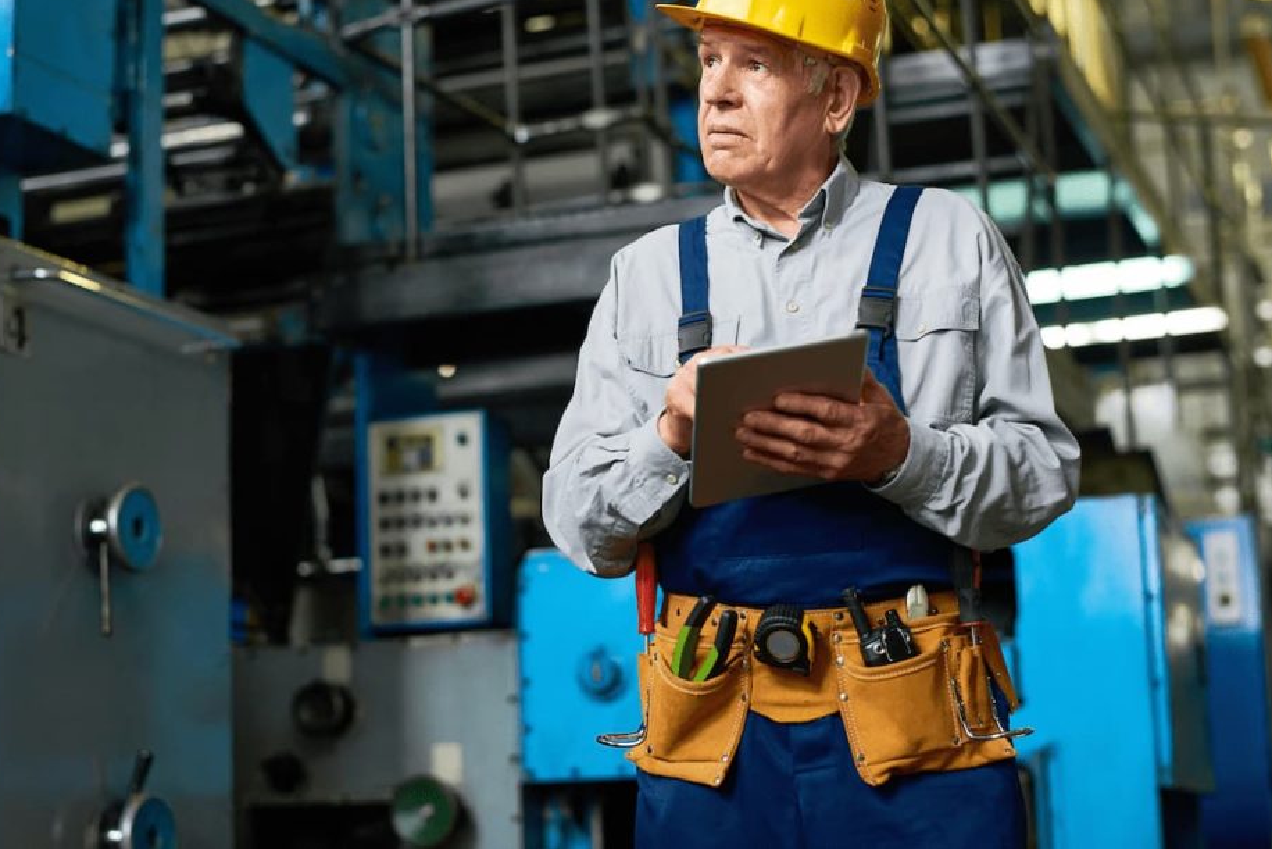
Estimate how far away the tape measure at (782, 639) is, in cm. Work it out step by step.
Edges: (782, 605), (782, 670)
Physical span: about 7.5 cm
Apparent span = 670 - 605 = 65 px
Focal length: about 1740 px
Distance from the camera = focal length * physical span / apparent span = 1740 * 7.5 / 65 = 200.8 cm
